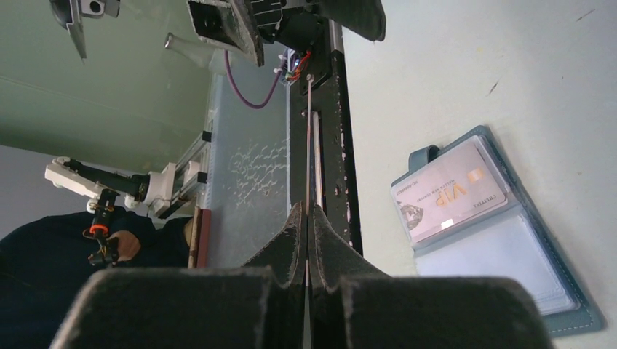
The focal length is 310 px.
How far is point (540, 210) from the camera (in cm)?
21.9
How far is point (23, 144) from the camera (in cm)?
166.8
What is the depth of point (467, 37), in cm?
29.5
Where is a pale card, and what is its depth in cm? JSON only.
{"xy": [450, 192], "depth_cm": 26.0}
